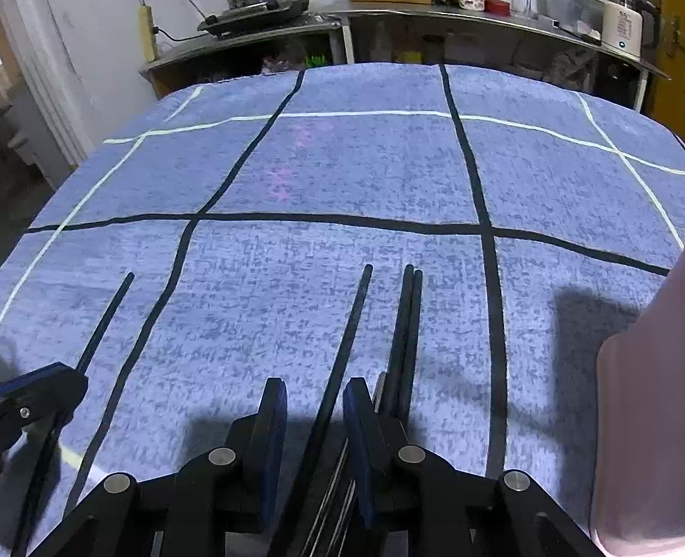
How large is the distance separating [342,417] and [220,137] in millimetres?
262

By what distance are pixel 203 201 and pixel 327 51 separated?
979 millimetres

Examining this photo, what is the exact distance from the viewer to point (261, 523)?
0.060 meters

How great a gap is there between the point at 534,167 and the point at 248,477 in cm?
24.2

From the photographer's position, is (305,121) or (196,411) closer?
(196,411)

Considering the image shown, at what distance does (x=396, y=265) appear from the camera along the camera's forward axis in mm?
161

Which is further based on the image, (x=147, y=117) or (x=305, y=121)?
(x=147, y=117)

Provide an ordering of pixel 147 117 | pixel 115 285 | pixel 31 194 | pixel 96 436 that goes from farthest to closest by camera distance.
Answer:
pixel 31 194, pixel 147 117, pixel 115 285, pixel 96 436

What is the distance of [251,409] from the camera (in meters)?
0.124

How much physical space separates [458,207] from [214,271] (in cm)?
13.5

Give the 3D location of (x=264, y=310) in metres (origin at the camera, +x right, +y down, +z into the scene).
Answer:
(-0.035, 0.014, 0.153)

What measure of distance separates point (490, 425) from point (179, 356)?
132mm

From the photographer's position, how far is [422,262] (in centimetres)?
16.1

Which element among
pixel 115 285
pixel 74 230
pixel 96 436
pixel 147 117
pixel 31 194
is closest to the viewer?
pixel 96 436

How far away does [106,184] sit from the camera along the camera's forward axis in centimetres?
26.3

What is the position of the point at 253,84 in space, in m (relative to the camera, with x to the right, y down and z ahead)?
(-0.104, -0.242, 0.371)

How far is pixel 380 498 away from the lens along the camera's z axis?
0.065m

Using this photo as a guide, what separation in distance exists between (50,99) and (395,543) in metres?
1.322

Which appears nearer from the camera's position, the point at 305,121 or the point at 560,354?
the point at 560,354

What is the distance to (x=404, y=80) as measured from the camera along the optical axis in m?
0.324

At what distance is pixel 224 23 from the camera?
0.860 m

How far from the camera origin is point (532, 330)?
0.431 feet

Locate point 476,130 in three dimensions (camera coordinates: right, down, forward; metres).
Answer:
(0.108, -0.119, 0.245)
